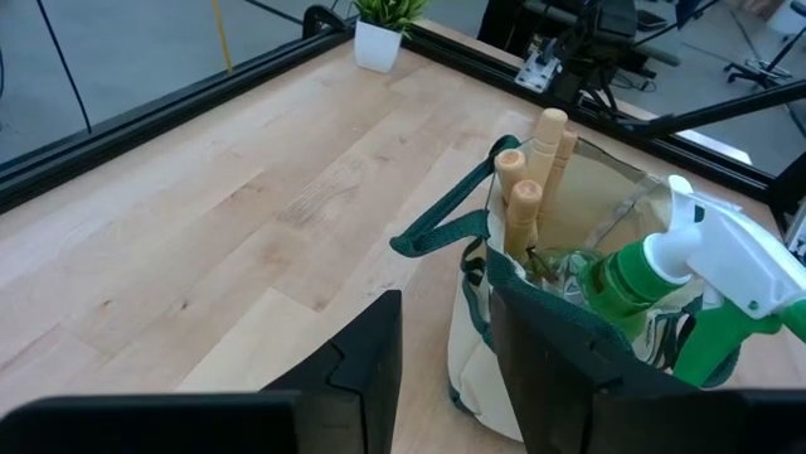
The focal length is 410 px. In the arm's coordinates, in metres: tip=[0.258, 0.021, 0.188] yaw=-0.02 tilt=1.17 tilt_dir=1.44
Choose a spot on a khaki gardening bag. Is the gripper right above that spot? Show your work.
Khaki gardening bag: at (486, 385)
Going straight down, the gripper lands: below the picture
Offset right in the picture ≈ 0.074 m
Offset up in the picture ≈ 0.047 m
Picture right, in the arm's axes = (cos(yaw), sin(yaw)) = (cos(-0.02), sin(-0.02)) = (1.000, -0.020)
Picture up, in the arm's axes = (-sin(yaw), cos(yaw)) = (0.020, 1.000)
Move = offset right * picture right + offset up * picture up = 0.074 * (1.000, -0.020) + 0.047 * (0.020, 1.000) = (0.075, 0.046) m
Target = tip + move = (0.258, 0.021) + (0.075, 0.046) = (0.333, 0.067) m
Length of the move = sqrt(0.075^2 + 0.046^2) = 0.088 m
Lined up (within 0.02 m)? 0.088 >= 0.02, so no
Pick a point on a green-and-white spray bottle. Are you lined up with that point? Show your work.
Green-and-white spray bottle: at (733, 262)
Going straight down, the gripper lands: below the picture
Offset right in the picture ≈ 0.128 m
Offset up in the picture ≈ 0.047 m
Picture right, in the arm's axes = (cos(yaw), sin(yaw)) = (cos(-0.02), sin(-0.02)) = (1.000, -0.020)
Picture up, in the arm's axes = (-sin(yaw), cos(yaw)) = (0.020, 1.000)
Move = offset right * picture right + offset up * picture up = 0.128 * (1.000, -0.020) + 0.047 * (0.020, 1.000) = (0.129, 0.044) m
Target = tip + move = (0.258, 0.021) + (0.129, 0.044) = (0.387, 0.065) m
Length of the move = sqrt(0.129^2 + 0.044^2) = 0.136 m
Lined up (within 0.02 m)? 0.136 >= 0.02, so no
